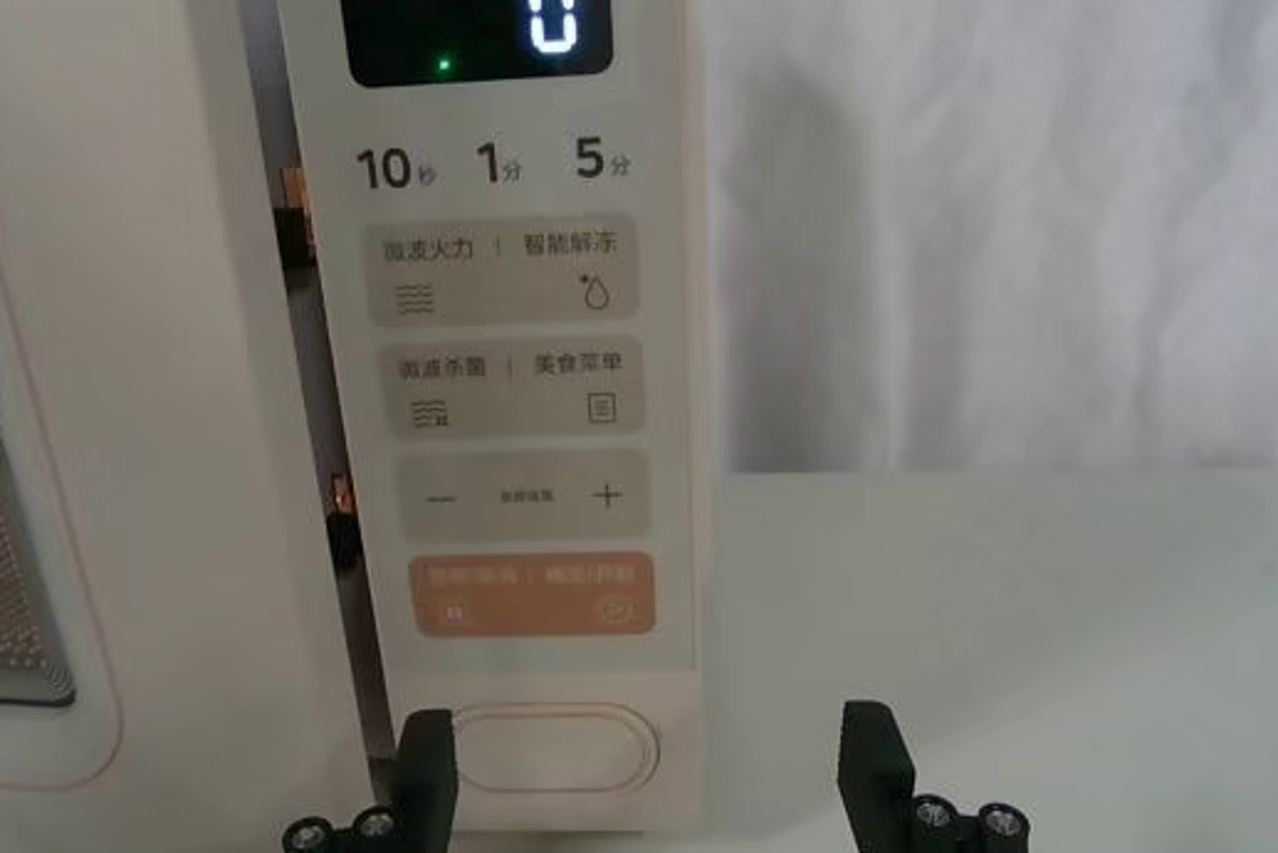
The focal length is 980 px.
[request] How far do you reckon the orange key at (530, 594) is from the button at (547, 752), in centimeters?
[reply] 4.8 cm
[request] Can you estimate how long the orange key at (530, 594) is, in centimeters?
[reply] 5.9 cm
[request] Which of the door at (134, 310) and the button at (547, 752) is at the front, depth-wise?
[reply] the door
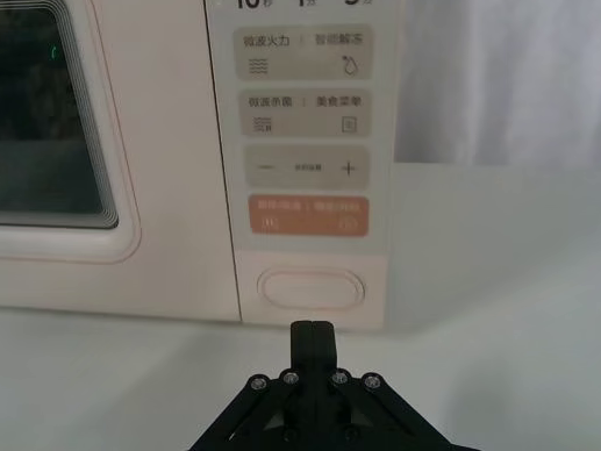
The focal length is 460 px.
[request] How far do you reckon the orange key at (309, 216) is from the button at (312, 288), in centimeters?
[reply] 4.5 cm
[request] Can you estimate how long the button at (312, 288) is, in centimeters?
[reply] 5.7 cm
